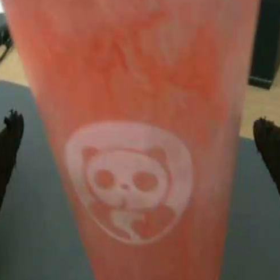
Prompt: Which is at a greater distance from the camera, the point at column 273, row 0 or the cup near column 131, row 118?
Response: the point at column 273, row 0

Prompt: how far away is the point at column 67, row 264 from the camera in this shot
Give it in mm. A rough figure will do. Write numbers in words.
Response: two hundred three millimetres

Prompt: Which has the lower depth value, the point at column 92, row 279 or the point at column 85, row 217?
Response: the point at column 85, row 217

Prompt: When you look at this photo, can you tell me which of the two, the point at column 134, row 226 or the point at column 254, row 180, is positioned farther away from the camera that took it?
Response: the point at column 254, row 180

